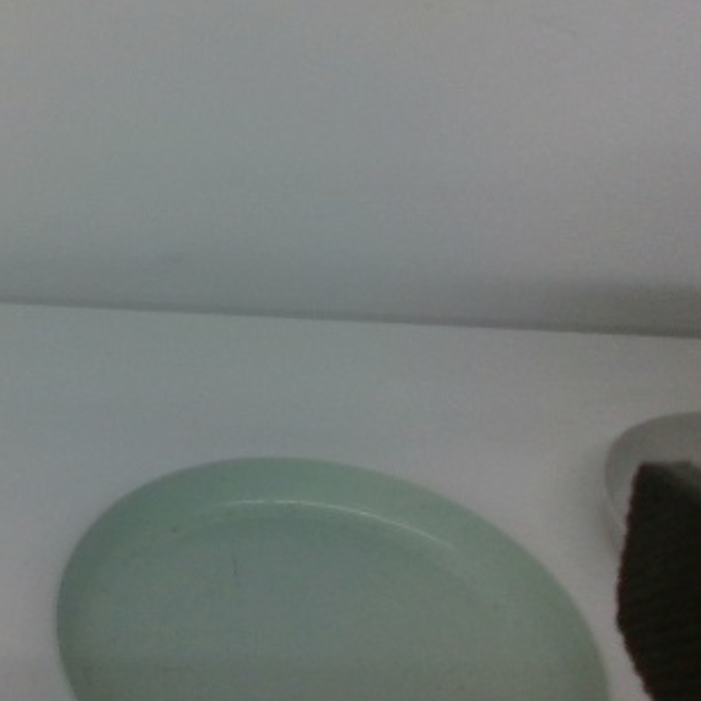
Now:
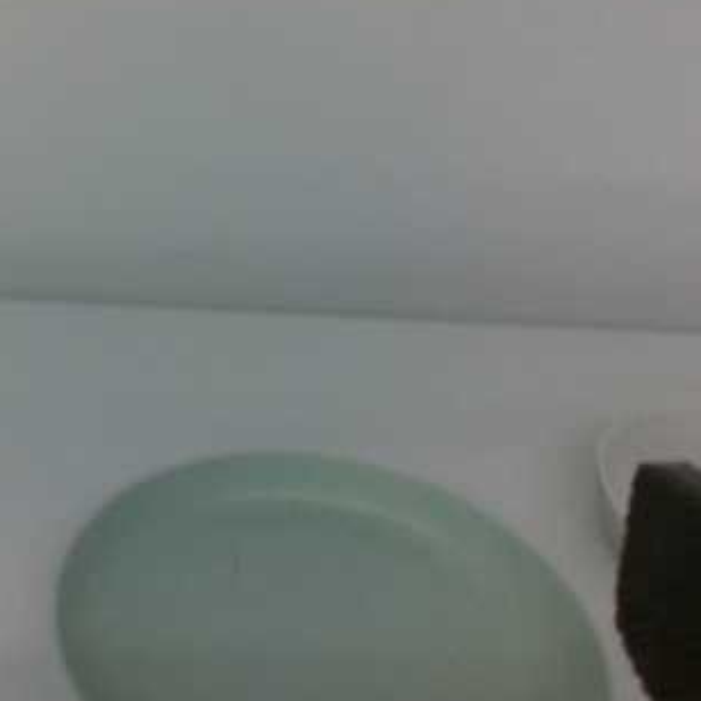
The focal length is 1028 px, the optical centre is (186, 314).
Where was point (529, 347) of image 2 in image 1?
[531, 353]
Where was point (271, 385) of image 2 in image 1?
[273, 391]
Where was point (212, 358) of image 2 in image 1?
[214, 363]
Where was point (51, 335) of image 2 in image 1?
[52, 340]
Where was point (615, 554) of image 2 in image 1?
[616, 555]
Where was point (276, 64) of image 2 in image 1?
[279, 69]
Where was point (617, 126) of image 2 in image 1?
[621, 132]
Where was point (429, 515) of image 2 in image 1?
[431, 523]
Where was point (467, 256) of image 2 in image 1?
[470, 261]
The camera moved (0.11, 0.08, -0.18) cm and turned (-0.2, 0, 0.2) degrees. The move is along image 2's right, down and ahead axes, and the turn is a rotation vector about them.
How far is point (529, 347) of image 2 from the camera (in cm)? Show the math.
Same point in image 1: (531, 353)
Lens distortion: small
With the camera's turn undone = (531, 353) rotated by (0.2, 0, -0.2) degrees = (531, 348)
Parallax in x = 531 - 529 = 2 px, too small to triangulate
Depth by eye ≈ 57.7 cm
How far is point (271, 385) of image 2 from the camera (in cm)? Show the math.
Same point in image 1: (273, 391)
Lens distortion: small
With the camera's turn undone = (273, 391) rotated by (0.2, 0, -0.2) degrees = (273, 387)
Parallax in x = 273 - 271 = 2 px, too small to triangulate
Depth by eye ≈ 51.2 cm
